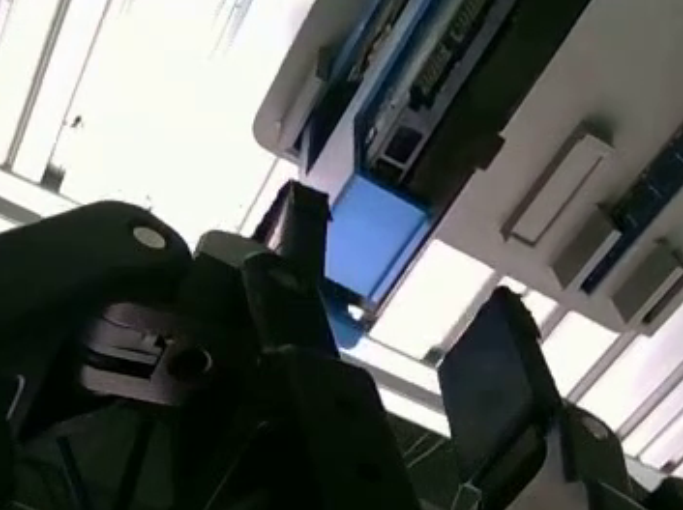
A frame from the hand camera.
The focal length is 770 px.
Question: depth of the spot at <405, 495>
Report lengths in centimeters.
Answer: 8.1 centimeters

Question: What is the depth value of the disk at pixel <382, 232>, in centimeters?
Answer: 17.7 centimeters

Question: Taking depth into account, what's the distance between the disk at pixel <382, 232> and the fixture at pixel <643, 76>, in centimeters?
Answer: 18.8 centimeters

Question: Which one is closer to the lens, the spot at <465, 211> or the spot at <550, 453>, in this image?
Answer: the spot at <550, 453>

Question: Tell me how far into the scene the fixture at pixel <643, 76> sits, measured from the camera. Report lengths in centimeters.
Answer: 31.3 centimeters

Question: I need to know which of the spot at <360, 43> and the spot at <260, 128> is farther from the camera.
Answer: the spot at <260, 128>

